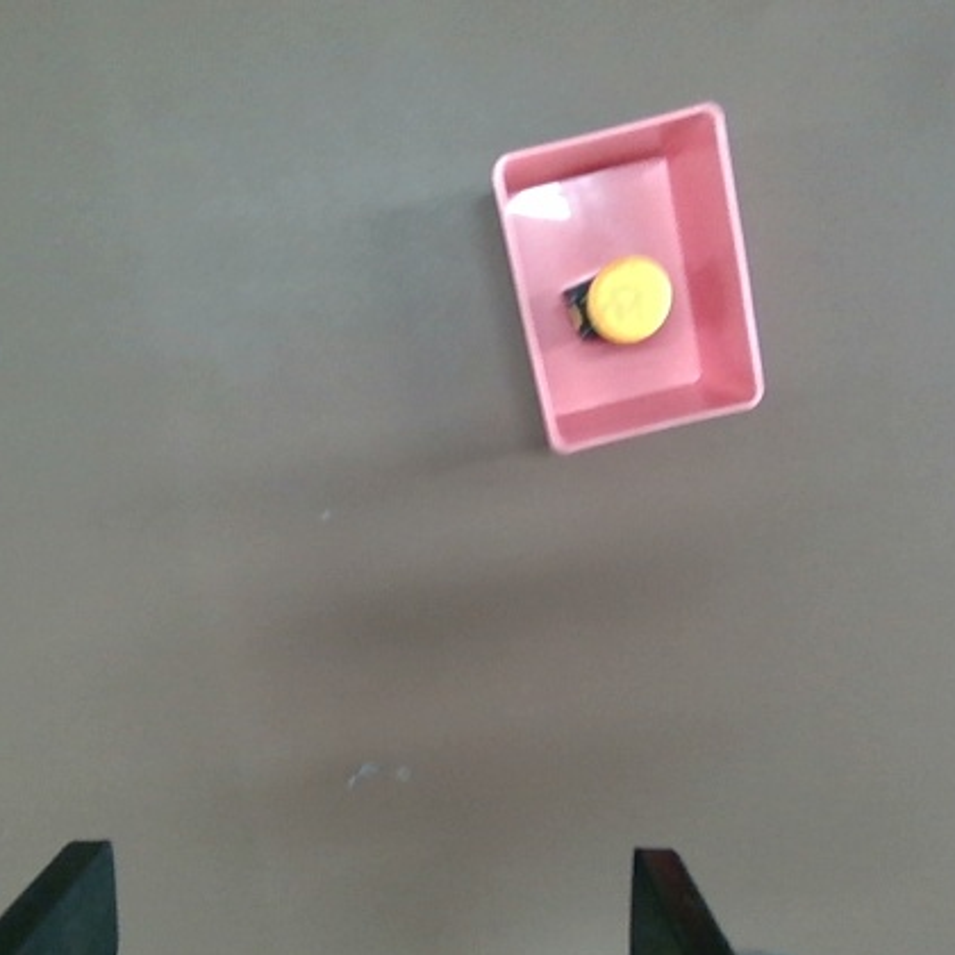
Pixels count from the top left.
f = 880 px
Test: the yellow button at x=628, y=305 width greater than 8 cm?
No.
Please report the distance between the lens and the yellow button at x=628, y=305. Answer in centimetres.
Maybe 41.9 cm.
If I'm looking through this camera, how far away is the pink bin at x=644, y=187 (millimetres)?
Roughly 479 mm.
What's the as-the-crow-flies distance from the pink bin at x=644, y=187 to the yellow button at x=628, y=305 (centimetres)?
Best guess: 10.4 cm.
